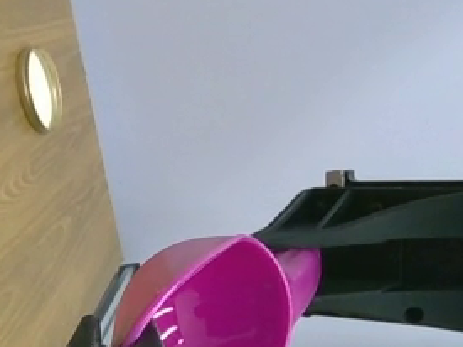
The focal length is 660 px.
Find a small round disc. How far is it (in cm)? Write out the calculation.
Position in the image: (41, 91)
Edges: (33, 47), (47, 132)
Span in pixels = sqrt((47 - 33)^2 + (132 - 47)^2) = 86 px
Real span: about 8.2 cm
Distance = focal length * real span / span in pixels = 660 * 8.2 / 86 = 62.9 cm
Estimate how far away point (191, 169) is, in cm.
87.7
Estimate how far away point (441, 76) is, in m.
0.794
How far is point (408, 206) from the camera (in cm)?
30.0
